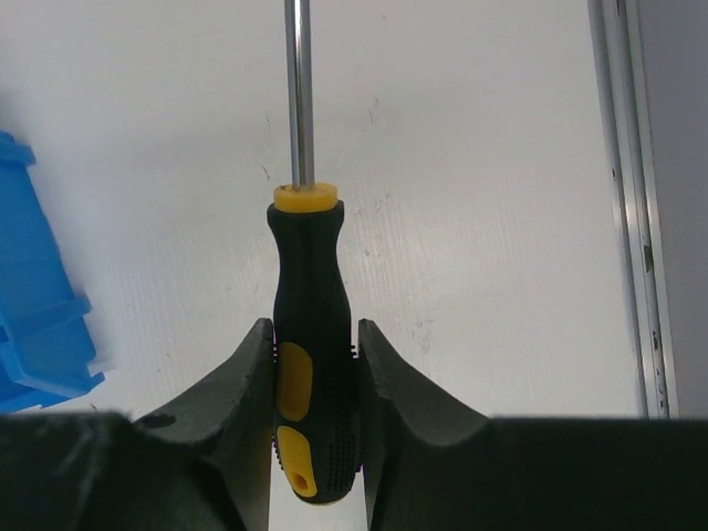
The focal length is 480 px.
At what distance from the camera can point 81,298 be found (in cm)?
40.1

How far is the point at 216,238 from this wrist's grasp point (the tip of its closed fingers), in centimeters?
28.5

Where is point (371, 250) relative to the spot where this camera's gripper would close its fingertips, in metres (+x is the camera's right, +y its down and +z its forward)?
(0.025, -0.032, 0.271)

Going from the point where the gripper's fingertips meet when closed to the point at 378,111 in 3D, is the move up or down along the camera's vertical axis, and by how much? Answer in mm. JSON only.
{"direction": "up", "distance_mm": 150}

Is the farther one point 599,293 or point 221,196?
point 599,293

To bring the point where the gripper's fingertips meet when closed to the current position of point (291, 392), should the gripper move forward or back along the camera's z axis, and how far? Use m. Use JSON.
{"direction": "back", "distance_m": 0.062}

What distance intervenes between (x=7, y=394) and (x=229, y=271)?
0.210 metres

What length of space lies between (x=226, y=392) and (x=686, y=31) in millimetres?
470

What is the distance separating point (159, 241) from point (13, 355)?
145 mm

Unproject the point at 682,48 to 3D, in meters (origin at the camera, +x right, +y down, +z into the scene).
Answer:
(0.264, -0.176, 0.402)

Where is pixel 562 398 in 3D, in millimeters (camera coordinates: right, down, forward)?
(189, 122, 445)

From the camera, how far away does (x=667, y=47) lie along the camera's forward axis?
41.4cm

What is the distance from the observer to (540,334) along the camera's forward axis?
0.438m

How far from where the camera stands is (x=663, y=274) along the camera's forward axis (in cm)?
44.6

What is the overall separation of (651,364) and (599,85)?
0.253 meters

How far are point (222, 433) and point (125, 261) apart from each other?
16.47 inches

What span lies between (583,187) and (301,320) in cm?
38.0

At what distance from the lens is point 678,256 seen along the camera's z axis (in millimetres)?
440

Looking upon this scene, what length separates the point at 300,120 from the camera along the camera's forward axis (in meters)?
0.129

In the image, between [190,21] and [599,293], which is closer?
[190,21]

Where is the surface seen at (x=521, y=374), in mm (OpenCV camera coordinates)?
(150, 99, 440)

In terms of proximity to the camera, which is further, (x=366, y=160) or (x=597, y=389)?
(x=597, y=389)

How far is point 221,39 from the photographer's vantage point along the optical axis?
1.289ft

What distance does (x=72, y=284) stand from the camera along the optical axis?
15.86 inches

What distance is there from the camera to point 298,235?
121mm
